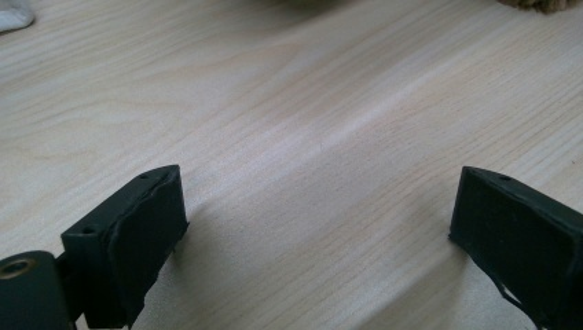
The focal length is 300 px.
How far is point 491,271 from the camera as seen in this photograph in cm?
7.6

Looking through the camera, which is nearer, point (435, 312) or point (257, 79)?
point (435, 312)

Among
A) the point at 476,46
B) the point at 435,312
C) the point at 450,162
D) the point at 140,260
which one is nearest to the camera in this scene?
the point at 140,260

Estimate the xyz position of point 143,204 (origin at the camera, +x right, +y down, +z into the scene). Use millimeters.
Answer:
(-34, 9, 69)

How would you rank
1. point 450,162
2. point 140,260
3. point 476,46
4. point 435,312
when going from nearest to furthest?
point 140,260
point 435,312
point 450,162
point 476,46

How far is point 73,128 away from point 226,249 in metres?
0.081

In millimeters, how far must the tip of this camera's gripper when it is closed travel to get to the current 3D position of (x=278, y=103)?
37

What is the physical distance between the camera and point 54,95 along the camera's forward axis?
12.6 centimetres

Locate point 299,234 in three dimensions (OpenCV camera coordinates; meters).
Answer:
(0.002, 0.023, 0.099)

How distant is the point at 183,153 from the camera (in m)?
0.113

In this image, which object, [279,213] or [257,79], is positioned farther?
[257,79]

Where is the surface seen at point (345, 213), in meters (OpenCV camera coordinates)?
(0.019, 0.017, 0.102)

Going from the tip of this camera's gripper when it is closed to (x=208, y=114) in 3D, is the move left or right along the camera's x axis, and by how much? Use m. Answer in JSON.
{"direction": "left", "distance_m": 0.043}

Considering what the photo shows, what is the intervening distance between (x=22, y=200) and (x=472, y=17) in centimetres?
20.8

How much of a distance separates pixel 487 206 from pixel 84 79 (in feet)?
0.519

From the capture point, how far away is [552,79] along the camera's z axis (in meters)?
0.129

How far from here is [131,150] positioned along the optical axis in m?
0.114

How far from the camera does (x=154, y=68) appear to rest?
0.434ft

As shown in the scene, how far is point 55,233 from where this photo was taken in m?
0.099

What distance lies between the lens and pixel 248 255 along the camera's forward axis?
0.096m

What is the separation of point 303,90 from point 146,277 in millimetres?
90

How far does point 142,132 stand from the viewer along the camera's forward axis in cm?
11.7

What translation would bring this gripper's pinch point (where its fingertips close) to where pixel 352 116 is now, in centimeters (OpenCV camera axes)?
(1.5, -2.7, 0.7)

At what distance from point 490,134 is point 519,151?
12mm

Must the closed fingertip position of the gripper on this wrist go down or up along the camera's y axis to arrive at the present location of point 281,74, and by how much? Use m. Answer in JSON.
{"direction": "up", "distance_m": 0.047}

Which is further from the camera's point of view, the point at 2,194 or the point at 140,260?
the point at 2,194
